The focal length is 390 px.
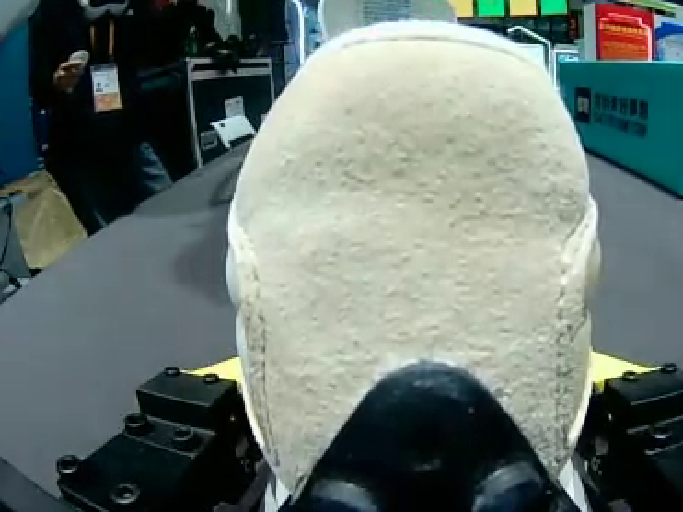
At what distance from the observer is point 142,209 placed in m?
0.429

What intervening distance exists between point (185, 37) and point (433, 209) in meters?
2.233

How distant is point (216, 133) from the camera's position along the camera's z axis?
6.555ft

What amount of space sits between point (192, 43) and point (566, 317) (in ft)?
7.477

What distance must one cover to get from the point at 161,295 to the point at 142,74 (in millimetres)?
1583

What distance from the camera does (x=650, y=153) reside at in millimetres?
324

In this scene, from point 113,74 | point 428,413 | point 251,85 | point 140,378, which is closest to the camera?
point 428,413

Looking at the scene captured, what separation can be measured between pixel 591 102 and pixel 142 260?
58.8 cm

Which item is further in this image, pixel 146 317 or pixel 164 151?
pixel 164 151

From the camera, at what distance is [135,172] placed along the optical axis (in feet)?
4.128

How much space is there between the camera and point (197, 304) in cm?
22.9

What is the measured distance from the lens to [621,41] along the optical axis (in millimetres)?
4736

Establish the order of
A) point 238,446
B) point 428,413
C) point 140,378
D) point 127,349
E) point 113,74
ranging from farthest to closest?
point 113,74
point 127,349
point 140,378
point 238,446
point 428,413

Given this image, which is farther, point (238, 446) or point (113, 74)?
point (113, 74)

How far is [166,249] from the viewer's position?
31.0cm

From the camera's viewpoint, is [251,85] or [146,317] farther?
[251,85]

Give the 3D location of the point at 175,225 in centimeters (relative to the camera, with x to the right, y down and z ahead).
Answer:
(-16.6, -2.6, 36.5)

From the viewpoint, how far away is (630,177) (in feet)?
1.154

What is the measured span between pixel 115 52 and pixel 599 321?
1.419 metres

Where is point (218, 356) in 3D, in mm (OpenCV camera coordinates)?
(-62, 50, 183)

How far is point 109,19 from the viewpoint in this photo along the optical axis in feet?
3.053

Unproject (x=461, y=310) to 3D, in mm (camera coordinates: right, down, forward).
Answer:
(17, 8, 53)

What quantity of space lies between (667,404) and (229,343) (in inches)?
7.25
